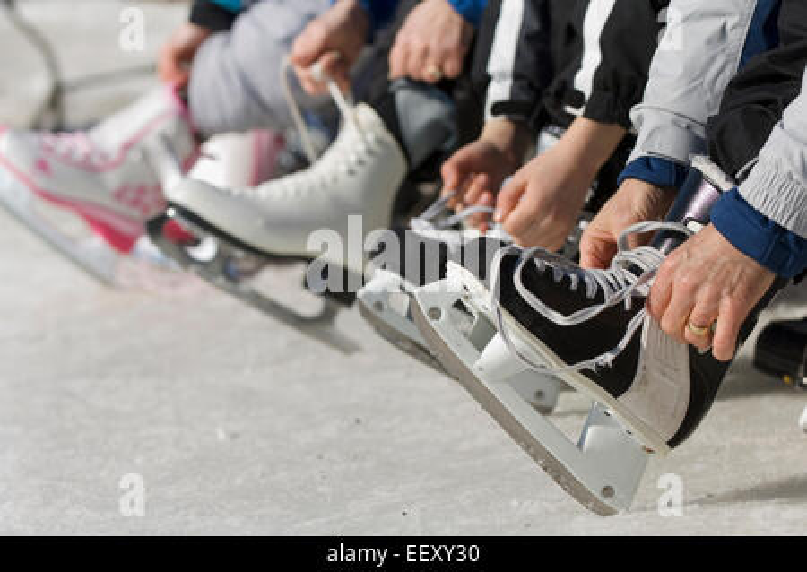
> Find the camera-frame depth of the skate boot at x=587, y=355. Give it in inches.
59.9
